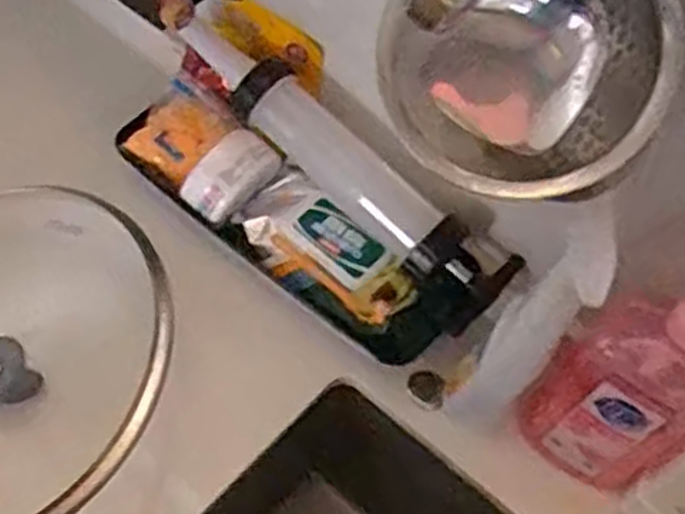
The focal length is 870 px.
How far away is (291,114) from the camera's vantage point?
0.79 meters

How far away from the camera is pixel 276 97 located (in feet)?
2.56

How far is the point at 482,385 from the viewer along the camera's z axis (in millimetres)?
713

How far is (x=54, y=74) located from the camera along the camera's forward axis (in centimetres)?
105.7

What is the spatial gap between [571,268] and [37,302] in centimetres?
42.4

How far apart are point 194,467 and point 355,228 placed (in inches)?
11.89

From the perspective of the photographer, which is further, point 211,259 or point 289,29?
point 211,259

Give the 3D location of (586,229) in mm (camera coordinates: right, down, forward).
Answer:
(165, -19, 624)

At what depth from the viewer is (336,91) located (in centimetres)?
80.8

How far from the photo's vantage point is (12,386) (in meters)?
0.69

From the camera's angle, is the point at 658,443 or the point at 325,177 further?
the point at 325,177

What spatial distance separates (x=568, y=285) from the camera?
630 mm

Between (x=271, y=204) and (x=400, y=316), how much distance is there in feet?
0.53

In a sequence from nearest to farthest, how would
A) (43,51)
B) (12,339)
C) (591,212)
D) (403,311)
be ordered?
(591,212), (12,339), (403,311), (43,51)

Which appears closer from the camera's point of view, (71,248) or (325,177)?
(71,248)

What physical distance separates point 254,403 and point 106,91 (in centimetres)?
41.1

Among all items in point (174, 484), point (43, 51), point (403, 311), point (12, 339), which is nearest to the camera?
point (12, 339)

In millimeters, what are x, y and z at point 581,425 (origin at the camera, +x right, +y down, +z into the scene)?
(182, 129, 704)

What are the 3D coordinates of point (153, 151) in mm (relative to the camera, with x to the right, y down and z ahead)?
(-179, -100, 811)

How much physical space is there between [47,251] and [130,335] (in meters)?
0.11

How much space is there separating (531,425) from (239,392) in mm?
293

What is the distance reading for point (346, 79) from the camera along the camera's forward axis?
0.80 m

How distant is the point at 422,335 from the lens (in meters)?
0.75
